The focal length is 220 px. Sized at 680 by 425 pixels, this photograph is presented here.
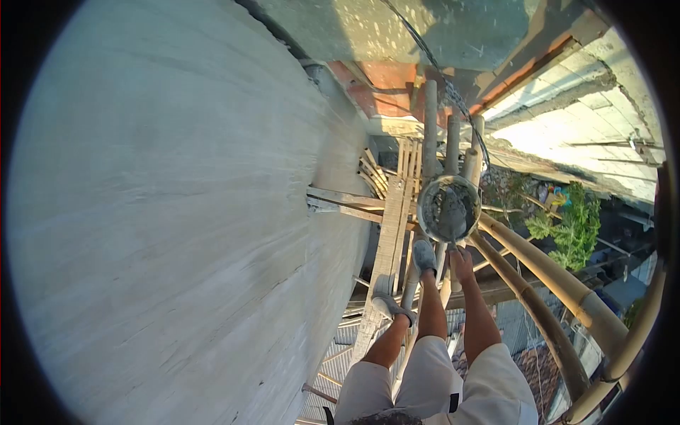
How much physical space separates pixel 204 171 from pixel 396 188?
2.560 ft

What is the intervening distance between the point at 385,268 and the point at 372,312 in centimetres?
27.2

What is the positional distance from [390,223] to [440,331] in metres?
0.529

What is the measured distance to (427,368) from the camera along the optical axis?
0.468 meters

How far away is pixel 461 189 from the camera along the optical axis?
2.497ft

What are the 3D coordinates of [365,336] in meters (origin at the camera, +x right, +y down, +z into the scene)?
(0.150, 0.689, 1.119)

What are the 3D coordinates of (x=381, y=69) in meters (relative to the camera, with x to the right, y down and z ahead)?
(0.219, -0.775, 0.944)

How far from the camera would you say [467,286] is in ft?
1.559

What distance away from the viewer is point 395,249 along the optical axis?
100.3cm

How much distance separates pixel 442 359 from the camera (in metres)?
0.481

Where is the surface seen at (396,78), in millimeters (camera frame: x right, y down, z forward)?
(322, -783, 1025)

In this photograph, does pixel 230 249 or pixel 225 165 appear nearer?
pixel 225 165

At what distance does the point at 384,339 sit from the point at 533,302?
1.958 ft

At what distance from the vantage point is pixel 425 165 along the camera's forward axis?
912 mm

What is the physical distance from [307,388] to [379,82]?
2414 millimetres

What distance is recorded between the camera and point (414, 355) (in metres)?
0.537

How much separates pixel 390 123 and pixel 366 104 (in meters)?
0.902

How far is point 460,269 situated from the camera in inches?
19.99

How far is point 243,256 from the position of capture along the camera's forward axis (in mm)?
642
